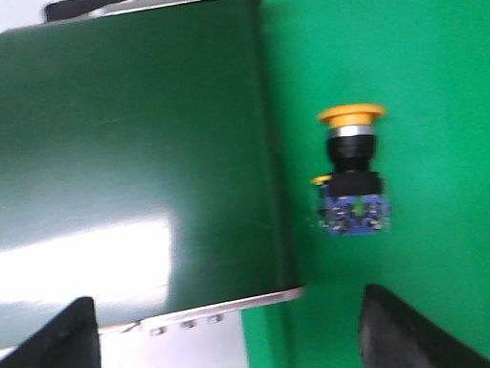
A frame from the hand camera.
- How far in front of the end effector tip, along its axis, is the green tray seen at (x=440, y=52)?
- Approx. 9.0 in.
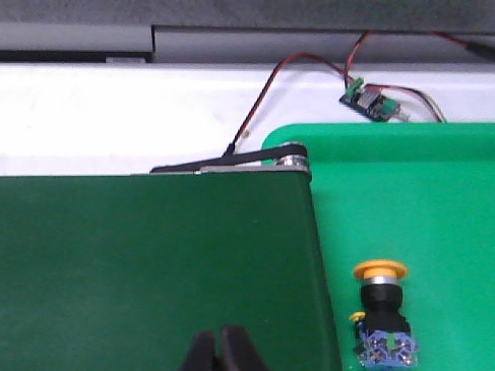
- How far in front of the end effector tip, along its axis, is the green tray seen at (x=443, y=198)?
- Approx. 12.3 in.
